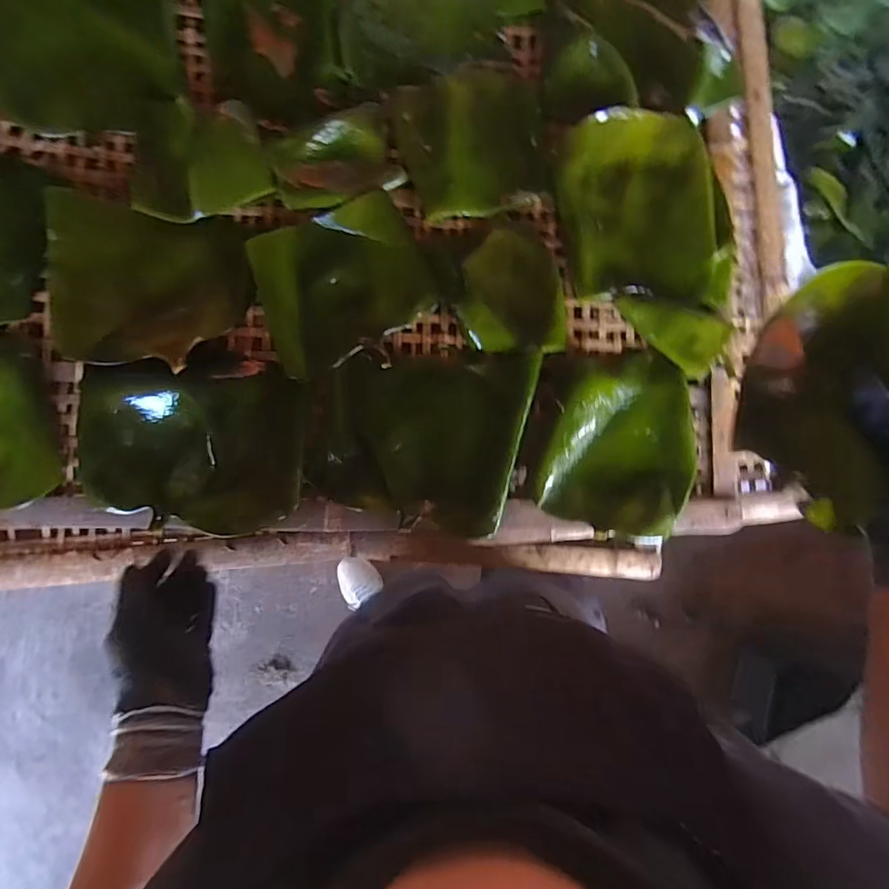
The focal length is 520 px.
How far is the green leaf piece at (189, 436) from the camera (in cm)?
55.3
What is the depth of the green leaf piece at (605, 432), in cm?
57.4
